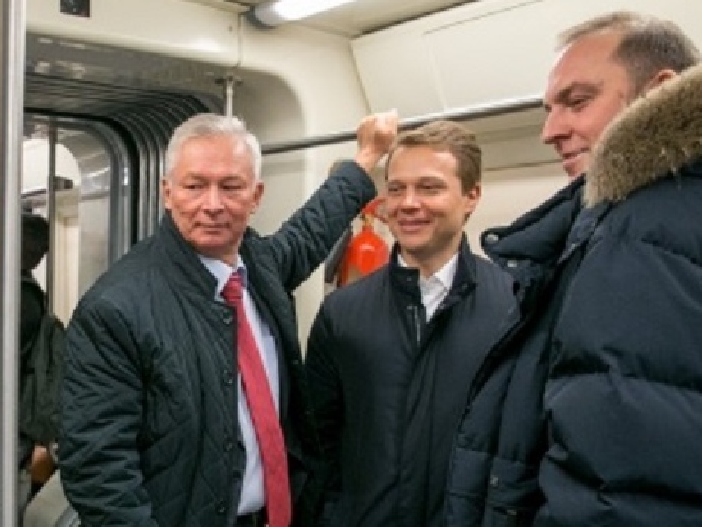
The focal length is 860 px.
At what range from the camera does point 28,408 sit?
11.5ft

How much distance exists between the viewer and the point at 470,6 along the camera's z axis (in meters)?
3.13

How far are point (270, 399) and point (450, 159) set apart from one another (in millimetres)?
796

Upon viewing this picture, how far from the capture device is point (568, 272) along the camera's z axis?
4.08ft

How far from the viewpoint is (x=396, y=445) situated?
208 cm

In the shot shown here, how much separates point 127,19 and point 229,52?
397 millimetres

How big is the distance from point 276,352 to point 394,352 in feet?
0.97

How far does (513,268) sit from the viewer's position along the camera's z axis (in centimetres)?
130

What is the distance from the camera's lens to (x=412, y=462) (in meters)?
2.05

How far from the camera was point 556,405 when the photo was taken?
1.09m

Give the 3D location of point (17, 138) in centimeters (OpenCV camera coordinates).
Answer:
(-55, -21, 143)

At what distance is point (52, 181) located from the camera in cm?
482

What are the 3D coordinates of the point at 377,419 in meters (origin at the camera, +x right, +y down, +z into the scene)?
(0.07, 0.39, 2.13)

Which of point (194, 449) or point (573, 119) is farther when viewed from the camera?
point (194, 449)

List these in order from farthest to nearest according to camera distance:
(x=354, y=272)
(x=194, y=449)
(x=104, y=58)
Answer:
(x=354, y=272), (x=104, y=58), (x=194, y=449)

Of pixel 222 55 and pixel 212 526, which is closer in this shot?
pixel 212 526

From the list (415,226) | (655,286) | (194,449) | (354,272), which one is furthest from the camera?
(354,272)

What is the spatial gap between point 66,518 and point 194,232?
1809 mm

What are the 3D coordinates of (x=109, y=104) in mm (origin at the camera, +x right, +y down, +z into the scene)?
(-1061, -696, 3778)

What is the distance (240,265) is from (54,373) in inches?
71.2

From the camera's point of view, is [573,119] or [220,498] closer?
[573,119]

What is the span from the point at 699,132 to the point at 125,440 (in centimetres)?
126

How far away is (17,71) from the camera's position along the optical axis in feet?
4.65
